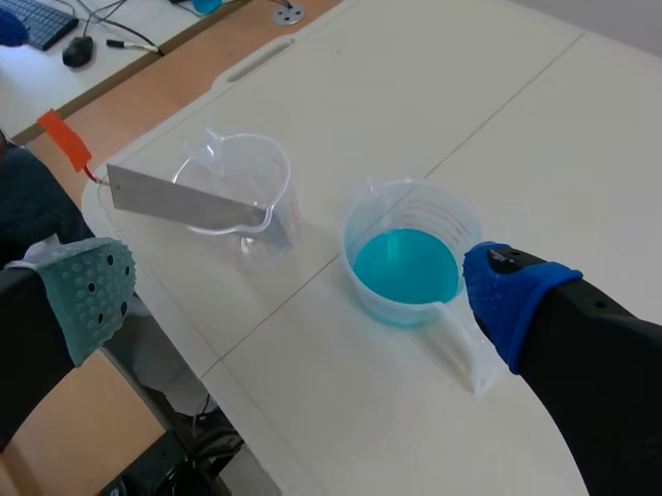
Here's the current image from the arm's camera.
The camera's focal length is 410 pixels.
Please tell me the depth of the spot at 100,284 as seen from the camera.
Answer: 0.100 meters
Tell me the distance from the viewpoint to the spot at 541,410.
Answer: 0.280 meters
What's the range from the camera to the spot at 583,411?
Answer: 0.075 meters
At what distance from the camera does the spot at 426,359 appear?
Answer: 0.305 meters
